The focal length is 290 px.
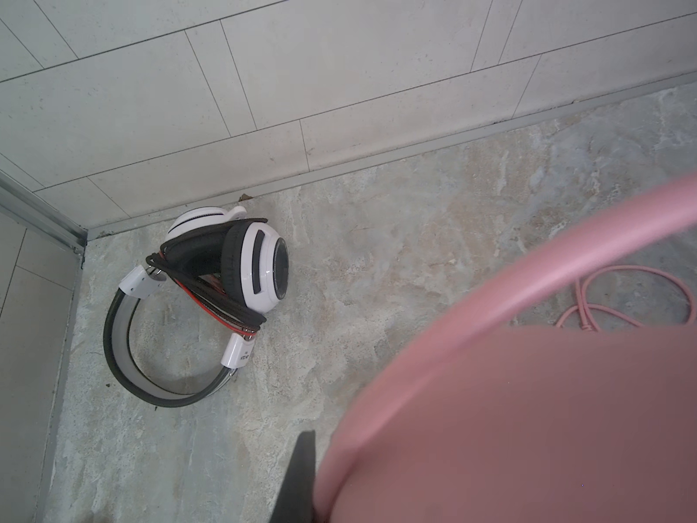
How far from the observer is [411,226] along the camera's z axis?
0.408 metres

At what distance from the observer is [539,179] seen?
17.08 inches

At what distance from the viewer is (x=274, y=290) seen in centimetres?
30.4

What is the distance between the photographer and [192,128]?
373 millimetres

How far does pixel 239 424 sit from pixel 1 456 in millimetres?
287

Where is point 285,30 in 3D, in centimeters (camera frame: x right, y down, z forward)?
(-7.1, -23.0, 32.1)

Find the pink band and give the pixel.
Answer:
(548, 253)

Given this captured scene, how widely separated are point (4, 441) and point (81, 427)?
0.313 feet

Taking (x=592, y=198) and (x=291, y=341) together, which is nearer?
(x=291, y=341)

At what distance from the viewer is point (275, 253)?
304 millimetres

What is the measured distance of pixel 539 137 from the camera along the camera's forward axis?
0.466 meters

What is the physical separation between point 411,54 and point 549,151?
0.235m

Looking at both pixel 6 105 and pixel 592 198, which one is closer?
pixel 6 105

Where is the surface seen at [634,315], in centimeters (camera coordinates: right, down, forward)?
(30.6, 5.6, 35.0)

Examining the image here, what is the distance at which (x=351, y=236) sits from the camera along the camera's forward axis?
40.4 centimetres

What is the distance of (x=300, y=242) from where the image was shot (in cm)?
40.3

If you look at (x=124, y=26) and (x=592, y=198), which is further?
(x=592, y=198)

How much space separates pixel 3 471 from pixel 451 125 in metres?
0.731
